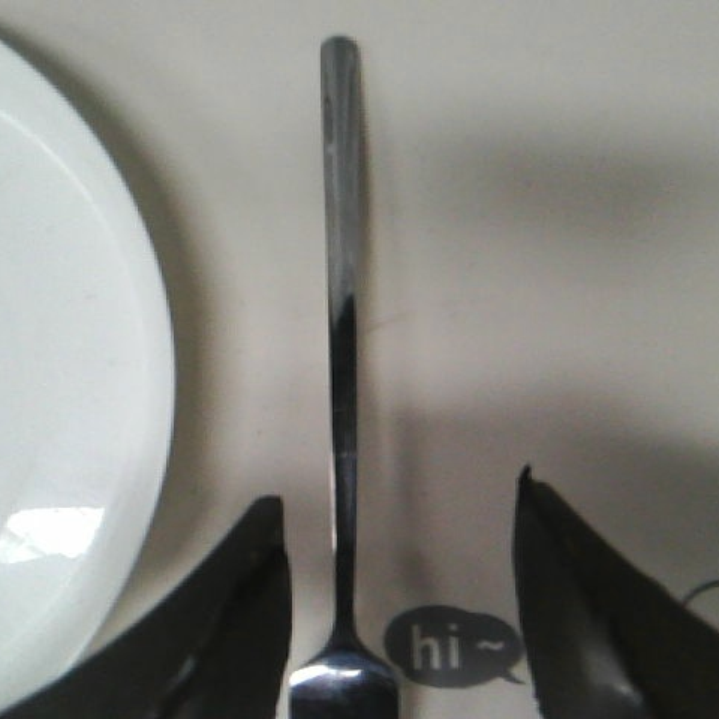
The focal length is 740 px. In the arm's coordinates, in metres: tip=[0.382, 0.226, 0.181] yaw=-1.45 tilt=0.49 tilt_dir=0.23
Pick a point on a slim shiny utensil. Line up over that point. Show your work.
Slim shiny utensil: pixel (345, 682)
Going straight down, the gripper lands at: (421, 510)
Error right in the picture: about -0.016 m
Error up in the picture: about -0.034 m
Picture right, in the arm's axes = (cos(yaw), sin(yaw)) = (cos(-1.45), sin(-1.45)) = (0.121, -0.993)
Picture up, in the arm's axes = (-sin(yaw), cos(yaw)) = (0.993, 0.121)
Move = error right * picture right + error up * picture up = -0.016 * (0.121, -0.993) + (-0.034) * (0.993, 0.121) = (-0.036, 0.012) m
Target = tip + move = (0.382, 0.226) + (-0.036, 0.012) = (0.346, 0.238) m
Distance to move = sqrt((-0.036)^2 + 0.012^2) = 0.038 m
Lined up before moving (within 0.02 m)? 0.038 >= 0.02, so no
